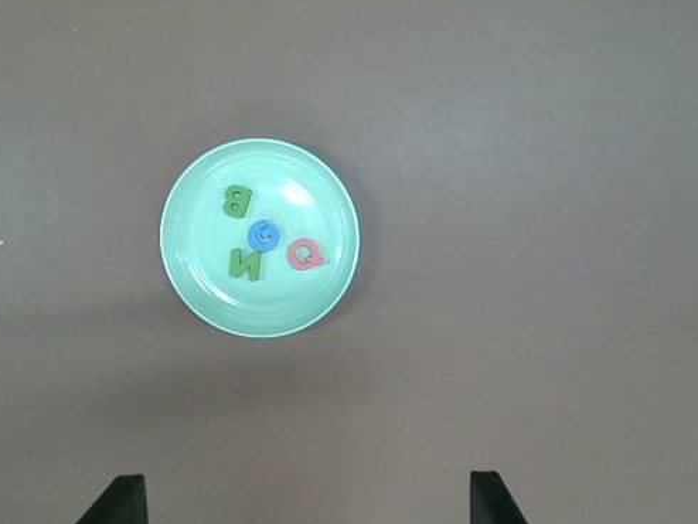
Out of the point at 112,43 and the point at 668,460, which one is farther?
the point at 668,460

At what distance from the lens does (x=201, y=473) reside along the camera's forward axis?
0.595m

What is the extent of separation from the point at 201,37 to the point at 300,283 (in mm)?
266

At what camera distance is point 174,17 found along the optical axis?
550 millimetres

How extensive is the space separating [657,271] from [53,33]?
665mm

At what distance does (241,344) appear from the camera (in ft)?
1.906

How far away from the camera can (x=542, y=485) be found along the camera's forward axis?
0.596 metres

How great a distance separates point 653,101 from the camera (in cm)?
55.6

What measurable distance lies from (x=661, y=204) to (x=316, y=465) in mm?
457

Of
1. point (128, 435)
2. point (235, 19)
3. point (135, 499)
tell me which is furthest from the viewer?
point (128, 435)

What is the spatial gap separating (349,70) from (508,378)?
0.362m

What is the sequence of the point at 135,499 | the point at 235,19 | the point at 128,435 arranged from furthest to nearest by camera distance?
the point at 128,435 → the point at 235,19 → the point at 135,499

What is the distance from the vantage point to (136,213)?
568mm

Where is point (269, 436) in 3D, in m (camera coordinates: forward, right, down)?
(0.591, -0.087, 0.191)

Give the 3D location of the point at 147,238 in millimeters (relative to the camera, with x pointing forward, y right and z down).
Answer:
(570, -210, -24)

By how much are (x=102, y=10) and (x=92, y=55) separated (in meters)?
0.045

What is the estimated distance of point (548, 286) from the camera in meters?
0.575

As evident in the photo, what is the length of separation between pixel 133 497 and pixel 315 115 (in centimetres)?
47.1

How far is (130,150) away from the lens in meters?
0.562

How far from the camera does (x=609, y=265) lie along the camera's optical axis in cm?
57.2

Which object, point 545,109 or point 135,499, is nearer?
point 135,499

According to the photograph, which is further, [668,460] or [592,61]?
[668,460]

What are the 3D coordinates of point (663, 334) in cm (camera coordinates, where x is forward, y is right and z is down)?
(58.0, 33.5, 7.8)
